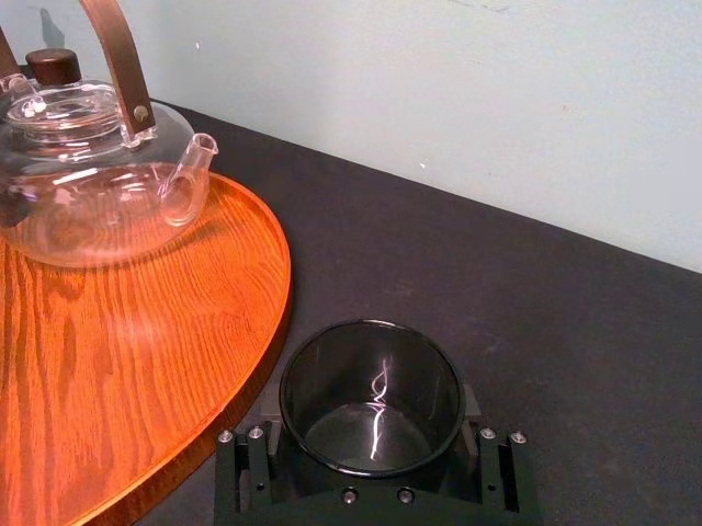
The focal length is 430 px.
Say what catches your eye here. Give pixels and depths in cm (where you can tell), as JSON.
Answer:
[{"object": "round wooden tray", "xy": [132, 328], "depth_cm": 25.3}, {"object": "dark smoky glass", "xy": [371, 423]}, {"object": "clear glass teapot", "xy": [87, 186]}]

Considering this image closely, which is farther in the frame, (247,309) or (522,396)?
(247,309)

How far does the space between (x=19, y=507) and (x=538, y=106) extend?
0.383m

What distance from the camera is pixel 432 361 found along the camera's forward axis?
0.181 metres

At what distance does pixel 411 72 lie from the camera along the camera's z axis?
0.362 m

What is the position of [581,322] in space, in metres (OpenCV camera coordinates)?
(0.145, 0.034, 0.272)

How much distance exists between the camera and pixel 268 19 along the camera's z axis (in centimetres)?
41.2

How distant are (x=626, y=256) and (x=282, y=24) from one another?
1.190ft

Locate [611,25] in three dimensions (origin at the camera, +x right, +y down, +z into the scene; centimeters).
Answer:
(16.5, -15.7, 27.4)

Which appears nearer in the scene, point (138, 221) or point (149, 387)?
point (149, 387)

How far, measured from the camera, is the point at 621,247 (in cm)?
34.4

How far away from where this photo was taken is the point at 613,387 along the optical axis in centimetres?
23.3

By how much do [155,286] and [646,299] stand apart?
1.076 feet

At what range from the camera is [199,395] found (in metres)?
0.219

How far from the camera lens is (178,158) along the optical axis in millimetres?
284

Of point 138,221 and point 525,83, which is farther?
point 525,83

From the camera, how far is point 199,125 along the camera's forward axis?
0.511m

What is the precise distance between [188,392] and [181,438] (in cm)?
2.6
